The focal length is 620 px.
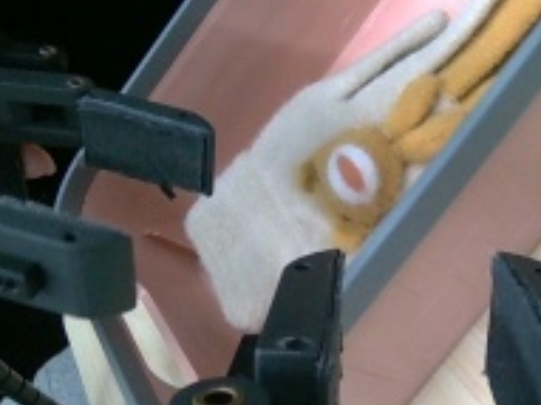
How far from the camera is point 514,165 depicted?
7.48 inches

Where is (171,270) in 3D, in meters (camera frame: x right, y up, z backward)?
(-0.052, -0.037, -0.338)

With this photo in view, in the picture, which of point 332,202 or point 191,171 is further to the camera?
point 332,202

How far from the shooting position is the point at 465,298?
21.9cm

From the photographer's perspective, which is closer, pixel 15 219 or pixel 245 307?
pixel 15 219

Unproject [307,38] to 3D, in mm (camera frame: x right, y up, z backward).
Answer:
(21, 89, -346)

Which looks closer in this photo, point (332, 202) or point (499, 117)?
point (499, 117)

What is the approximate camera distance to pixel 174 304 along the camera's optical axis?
30.9 cm

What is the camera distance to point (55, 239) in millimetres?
138

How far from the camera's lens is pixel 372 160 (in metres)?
0.238

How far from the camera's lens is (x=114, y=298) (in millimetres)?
146

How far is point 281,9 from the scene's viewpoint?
0.332 meters

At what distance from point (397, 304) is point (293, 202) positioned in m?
0.087

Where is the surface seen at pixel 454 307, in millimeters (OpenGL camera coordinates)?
(68, -38, -218)

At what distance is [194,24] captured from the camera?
0.318 m

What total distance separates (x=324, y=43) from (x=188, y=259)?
142mm

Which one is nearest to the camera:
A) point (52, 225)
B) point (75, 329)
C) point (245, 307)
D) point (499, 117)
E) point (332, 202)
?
point (52, 225)

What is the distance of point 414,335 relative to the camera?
0.696 ft

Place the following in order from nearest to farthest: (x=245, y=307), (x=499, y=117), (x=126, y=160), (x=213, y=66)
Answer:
(x=499, y=117) < (x=126, y=160) < (x=245, y=307) < (x=213, y=66)

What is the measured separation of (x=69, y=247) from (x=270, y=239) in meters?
0.146

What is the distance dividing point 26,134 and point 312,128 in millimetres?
119

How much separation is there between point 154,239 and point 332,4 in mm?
161

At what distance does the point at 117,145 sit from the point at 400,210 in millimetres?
86
